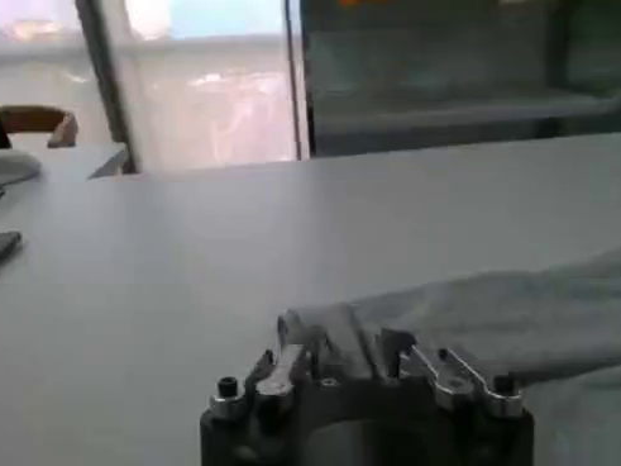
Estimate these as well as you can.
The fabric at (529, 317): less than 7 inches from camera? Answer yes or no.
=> no
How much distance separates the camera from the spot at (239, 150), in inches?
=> Maybe 68.0 inches.
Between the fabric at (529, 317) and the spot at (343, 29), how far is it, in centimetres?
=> I get 131.6 centimetres.
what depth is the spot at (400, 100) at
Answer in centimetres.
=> Looks like 128.3 centimetres.
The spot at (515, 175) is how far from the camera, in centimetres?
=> Estimated at 50.6 centimetres.
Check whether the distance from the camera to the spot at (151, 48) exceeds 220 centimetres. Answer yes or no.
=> no
